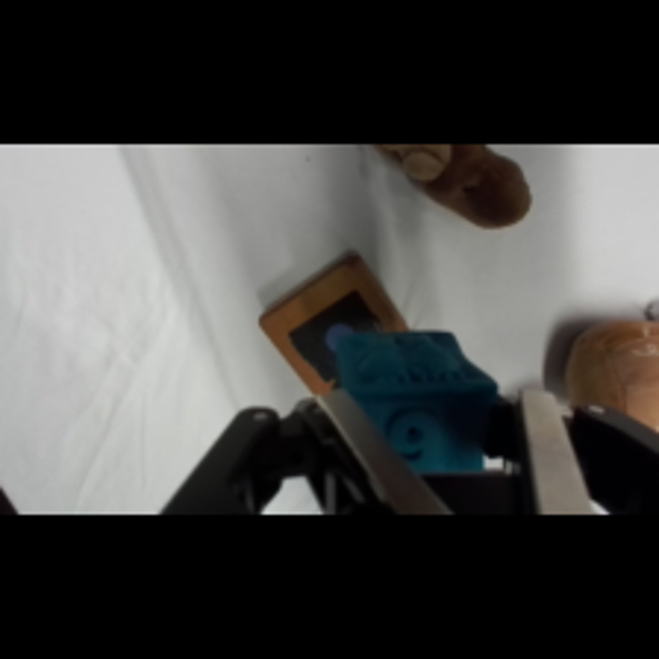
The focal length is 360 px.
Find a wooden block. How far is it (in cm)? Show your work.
Location: (345, 298)
Endpoints: (286, 359), (381, 286)
Span in the image = sqrt((381 - 286)**2 + (359 - 286)**2) = 120 px
Physical span ~ 9.0 cm
Distance from the camera = focal length * physical span / span in the image = 360 * 9.0 / 120 = 27.0 cm
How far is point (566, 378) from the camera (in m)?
0.281
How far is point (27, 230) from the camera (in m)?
0.280
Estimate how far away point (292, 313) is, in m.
0.260
